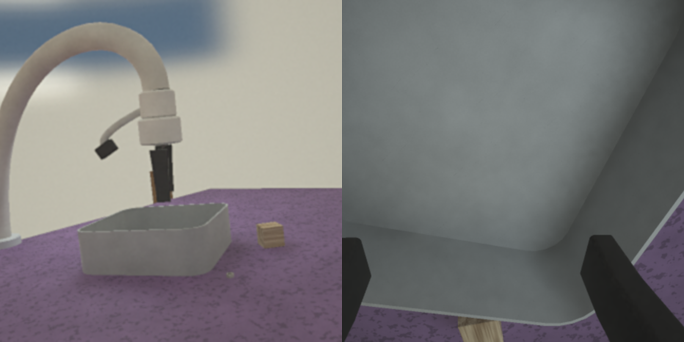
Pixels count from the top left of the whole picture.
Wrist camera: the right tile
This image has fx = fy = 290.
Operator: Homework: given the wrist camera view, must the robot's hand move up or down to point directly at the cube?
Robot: Down
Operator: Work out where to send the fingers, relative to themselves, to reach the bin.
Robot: 2 mm left, 5 mm up and 106 mm forward
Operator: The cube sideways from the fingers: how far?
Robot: 4 mm right
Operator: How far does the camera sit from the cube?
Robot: 263 mm
